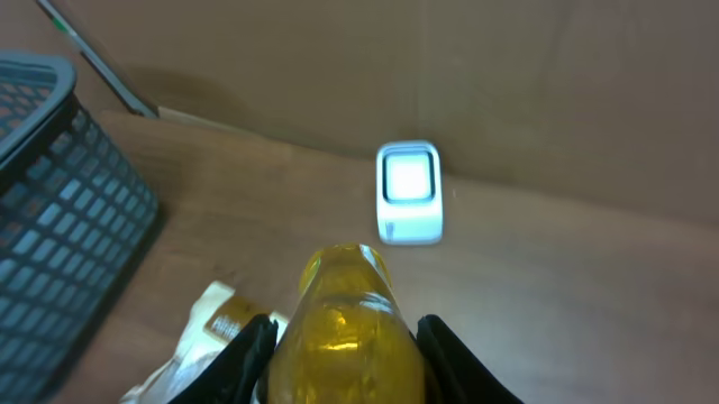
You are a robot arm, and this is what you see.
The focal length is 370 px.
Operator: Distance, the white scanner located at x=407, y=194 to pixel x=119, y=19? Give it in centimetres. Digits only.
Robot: 53.6
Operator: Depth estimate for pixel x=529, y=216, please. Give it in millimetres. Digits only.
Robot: 530
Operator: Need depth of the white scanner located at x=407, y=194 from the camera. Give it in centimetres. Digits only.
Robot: 49.8
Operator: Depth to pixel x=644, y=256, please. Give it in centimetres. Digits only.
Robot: 47.4
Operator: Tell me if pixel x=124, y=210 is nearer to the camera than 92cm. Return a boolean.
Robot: True
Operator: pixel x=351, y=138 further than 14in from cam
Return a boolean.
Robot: True
